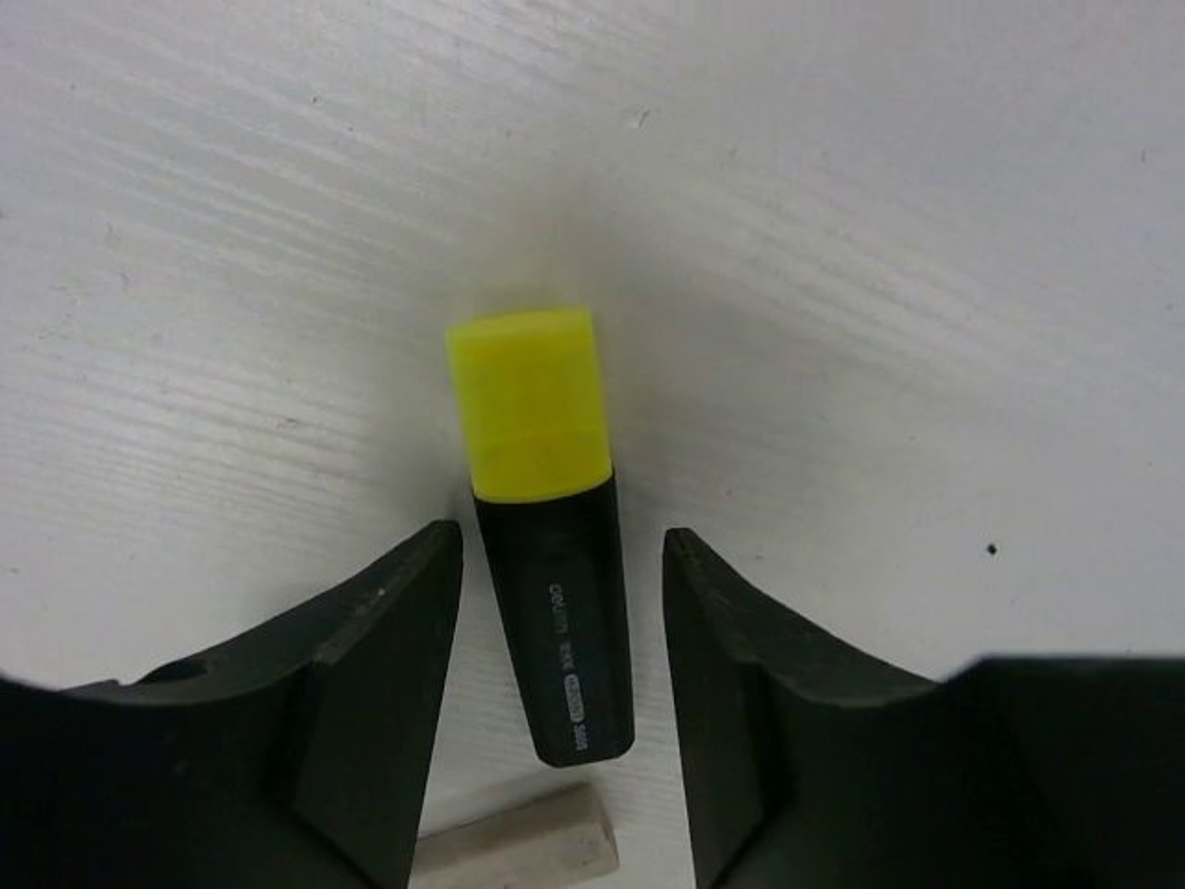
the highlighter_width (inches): 1.0
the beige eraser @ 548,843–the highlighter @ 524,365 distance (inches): 4.8
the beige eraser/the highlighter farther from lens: beige eraser
